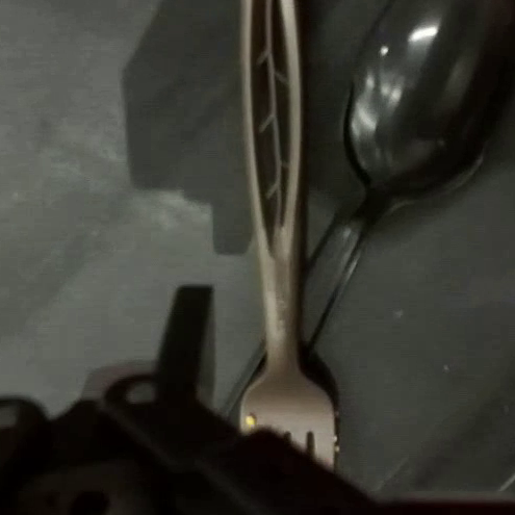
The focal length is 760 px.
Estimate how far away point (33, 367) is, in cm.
20.2
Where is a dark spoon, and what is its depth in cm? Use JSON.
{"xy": [443, 47], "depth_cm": 15.8}
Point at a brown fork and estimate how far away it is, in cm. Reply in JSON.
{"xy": [286, 403], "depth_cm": 19.6}
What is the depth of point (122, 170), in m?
0.178
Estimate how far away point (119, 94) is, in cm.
17.0
